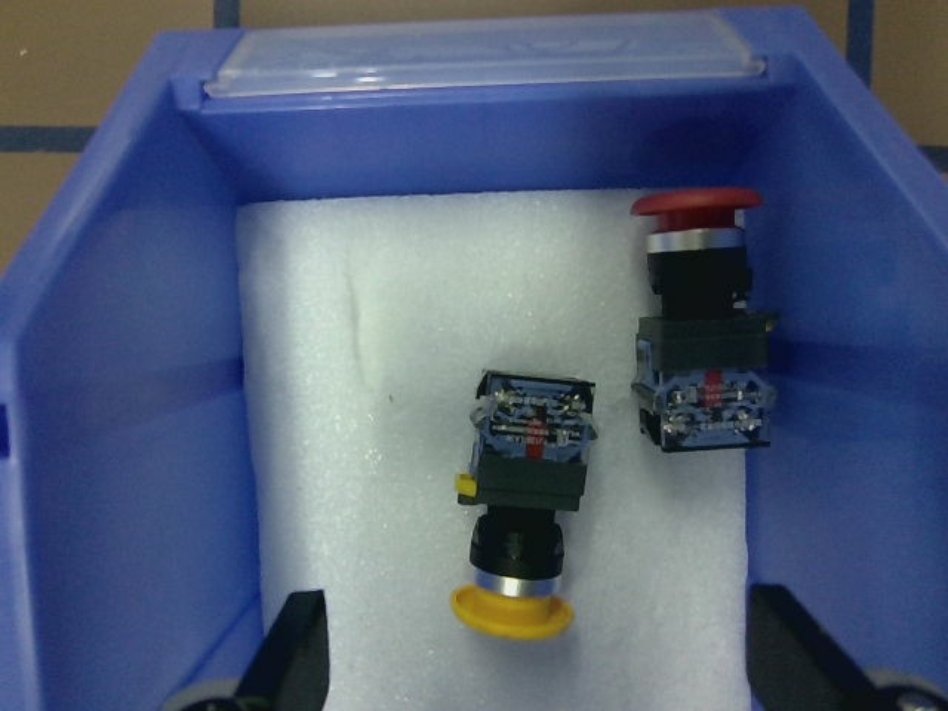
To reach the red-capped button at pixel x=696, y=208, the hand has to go right.
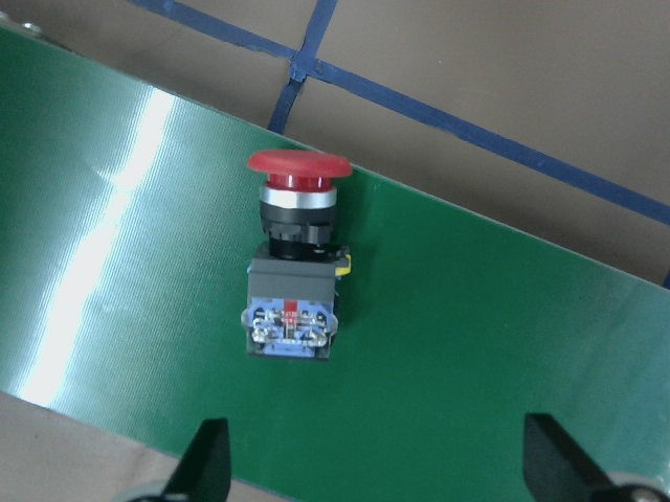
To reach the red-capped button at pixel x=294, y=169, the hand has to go left.
